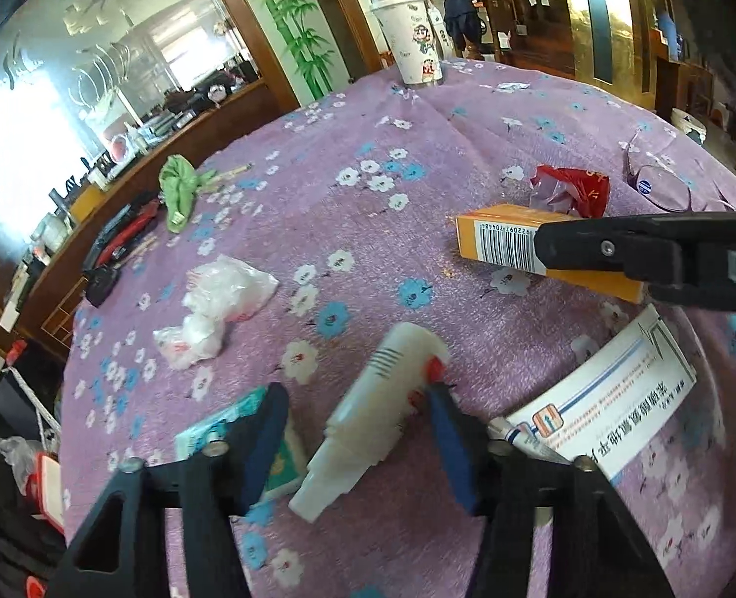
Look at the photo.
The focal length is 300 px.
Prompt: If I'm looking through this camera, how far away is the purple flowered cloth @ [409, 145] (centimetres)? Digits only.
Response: 28.2

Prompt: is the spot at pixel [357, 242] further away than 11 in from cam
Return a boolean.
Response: False

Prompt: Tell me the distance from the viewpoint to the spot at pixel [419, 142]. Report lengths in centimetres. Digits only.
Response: 28.1

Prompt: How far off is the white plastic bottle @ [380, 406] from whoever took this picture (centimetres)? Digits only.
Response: 11.4

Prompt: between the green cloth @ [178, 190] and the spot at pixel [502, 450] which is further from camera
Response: green cloth @ [178, 190]

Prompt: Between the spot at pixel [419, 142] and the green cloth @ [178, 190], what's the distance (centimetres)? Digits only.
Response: 33.8

